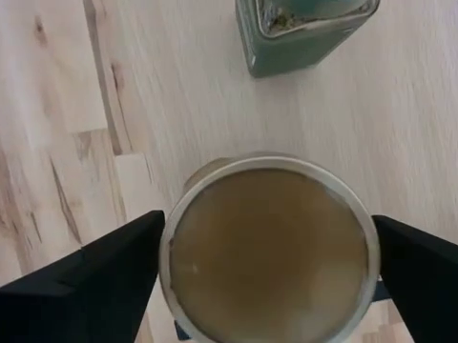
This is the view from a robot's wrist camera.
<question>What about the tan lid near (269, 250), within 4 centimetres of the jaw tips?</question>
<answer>yep</answer>
